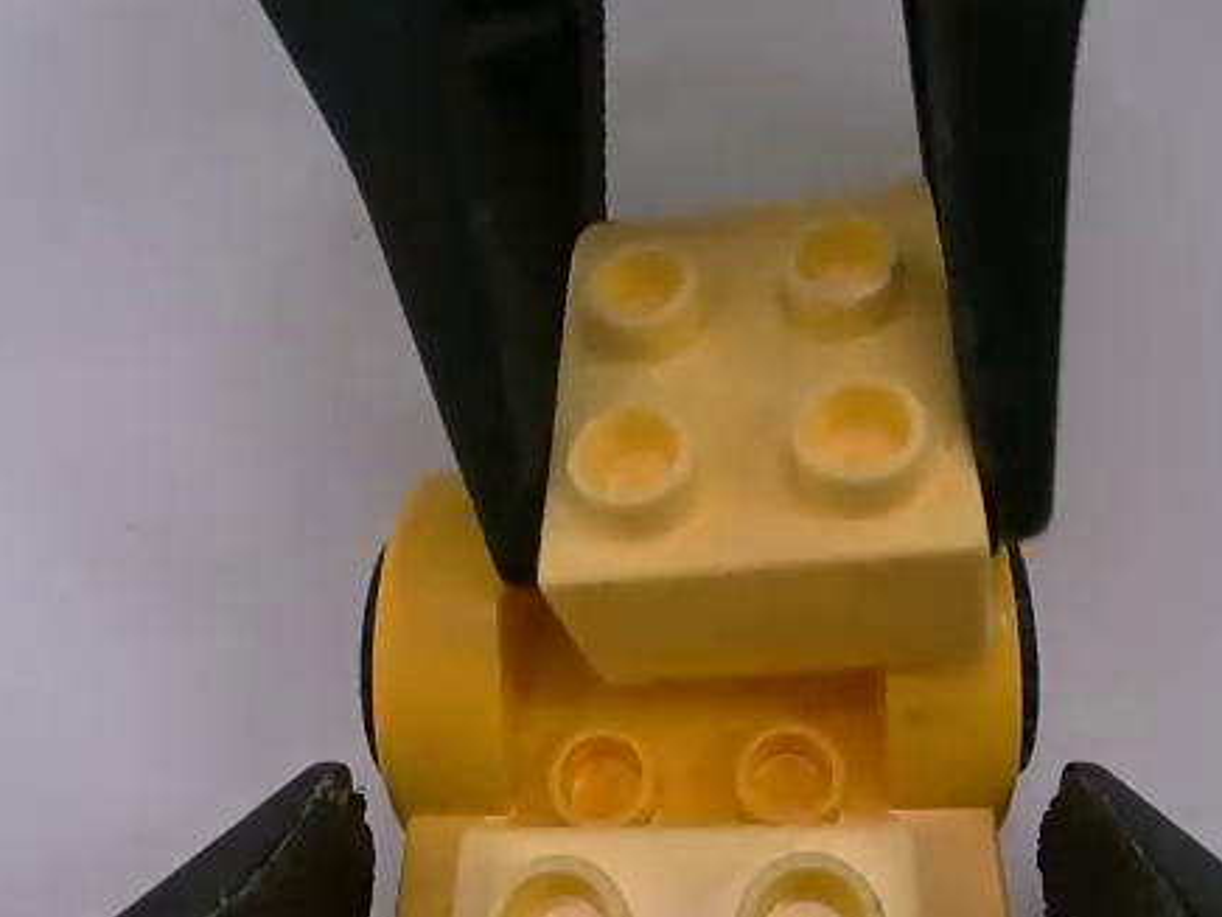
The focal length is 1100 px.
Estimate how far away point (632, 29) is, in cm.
19.6
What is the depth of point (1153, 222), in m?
0.16
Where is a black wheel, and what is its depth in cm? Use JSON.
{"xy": [1030, 649], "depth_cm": 9.4}
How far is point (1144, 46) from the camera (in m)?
0.18
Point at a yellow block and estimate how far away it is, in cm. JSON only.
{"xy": [760, 492], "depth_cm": 8.1}
